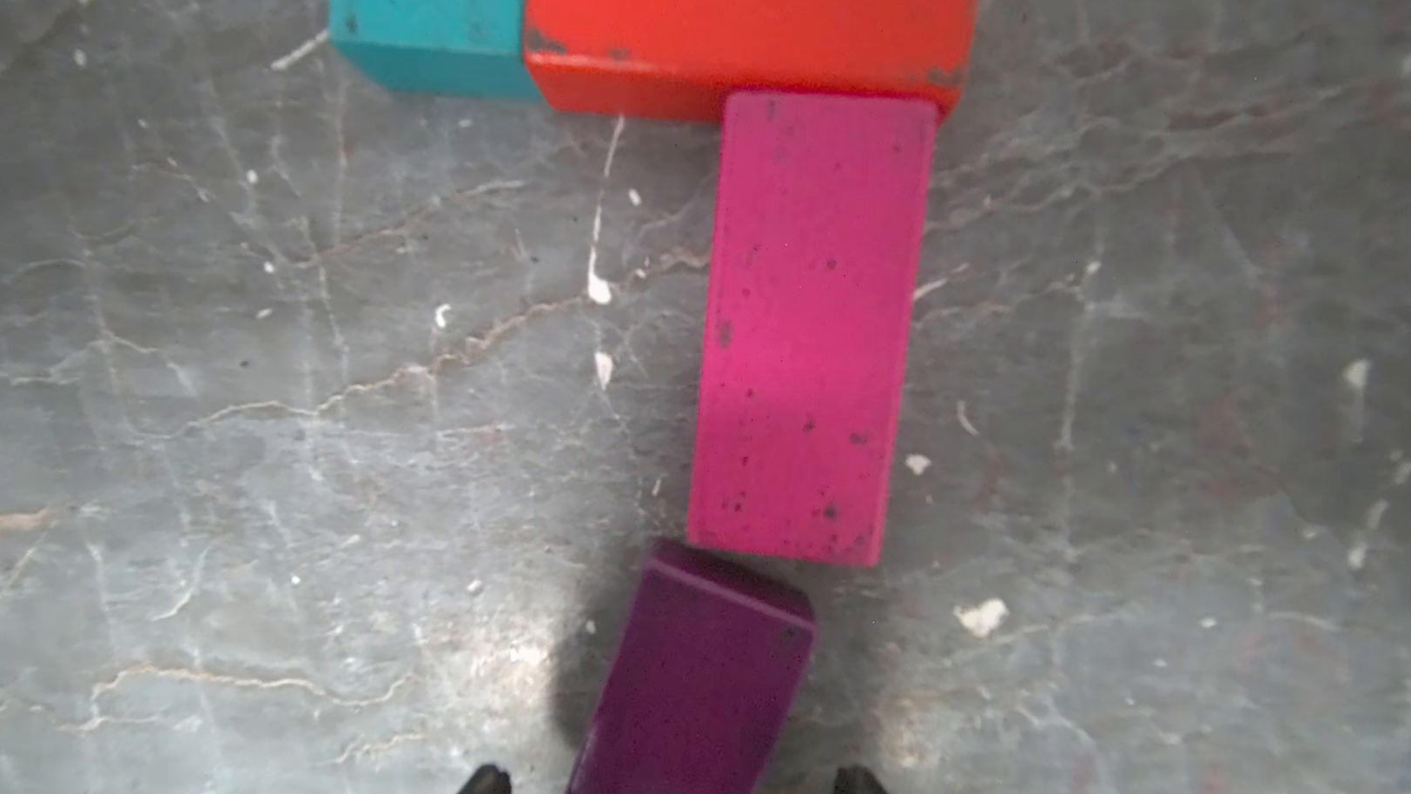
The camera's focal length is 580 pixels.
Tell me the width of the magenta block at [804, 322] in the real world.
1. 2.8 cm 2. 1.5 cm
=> 1.
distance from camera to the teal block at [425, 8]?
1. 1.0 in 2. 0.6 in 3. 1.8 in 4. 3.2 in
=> 4.
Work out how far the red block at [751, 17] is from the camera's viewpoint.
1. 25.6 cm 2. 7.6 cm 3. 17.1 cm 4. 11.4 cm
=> 2.
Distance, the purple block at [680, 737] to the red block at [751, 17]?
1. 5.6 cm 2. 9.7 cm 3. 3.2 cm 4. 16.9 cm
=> 2.
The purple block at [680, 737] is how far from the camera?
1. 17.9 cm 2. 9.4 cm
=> 2.
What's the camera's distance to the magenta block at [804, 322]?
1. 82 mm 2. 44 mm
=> 1.
